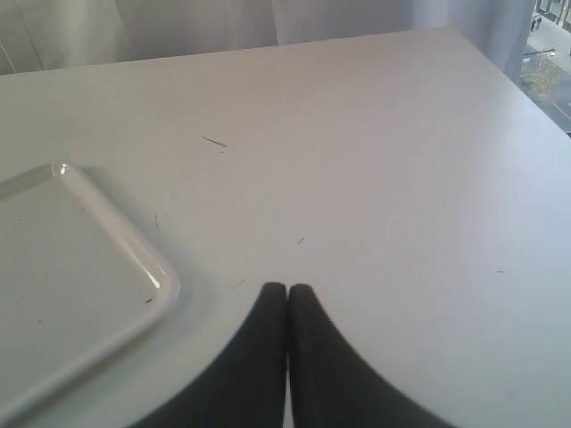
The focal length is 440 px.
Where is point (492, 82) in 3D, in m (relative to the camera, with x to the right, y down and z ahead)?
(0.230, -0.126, 0.491)

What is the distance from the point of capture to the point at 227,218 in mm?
359

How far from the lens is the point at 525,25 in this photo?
66.5cm

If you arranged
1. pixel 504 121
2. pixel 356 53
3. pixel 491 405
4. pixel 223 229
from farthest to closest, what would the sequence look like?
1. pixel 356 53
2. pixel 504 121
3. pixel 223 229
4. pixel 491 405

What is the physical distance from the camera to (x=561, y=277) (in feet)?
0.930

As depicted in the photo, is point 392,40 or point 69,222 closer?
point 69,222

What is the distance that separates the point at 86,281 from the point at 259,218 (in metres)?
0.135

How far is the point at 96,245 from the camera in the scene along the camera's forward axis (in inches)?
13.78

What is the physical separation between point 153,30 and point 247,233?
505mm

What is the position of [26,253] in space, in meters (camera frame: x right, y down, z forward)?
(-0.204, 0.045, 0.351)

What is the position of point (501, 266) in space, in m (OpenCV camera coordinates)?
(0.144, 0.046, 0.295)

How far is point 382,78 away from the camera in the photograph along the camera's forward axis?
52.3 cm

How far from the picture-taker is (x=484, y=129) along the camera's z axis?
1.384 ft

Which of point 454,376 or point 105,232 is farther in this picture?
point 105,232

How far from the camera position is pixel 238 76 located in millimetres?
573

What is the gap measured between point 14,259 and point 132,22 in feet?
1.579

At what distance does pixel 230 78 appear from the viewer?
0.569m

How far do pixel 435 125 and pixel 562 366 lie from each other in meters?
0.255

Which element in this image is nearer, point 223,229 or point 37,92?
point 223,229

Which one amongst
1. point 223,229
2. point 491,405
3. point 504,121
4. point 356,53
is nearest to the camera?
point 491,405

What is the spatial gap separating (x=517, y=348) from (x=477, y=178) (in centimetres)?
15.7

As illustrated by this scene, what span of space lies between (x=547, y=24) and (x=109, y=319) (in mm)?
2676

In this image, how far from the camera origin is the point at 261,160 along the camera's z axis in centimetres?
41.9
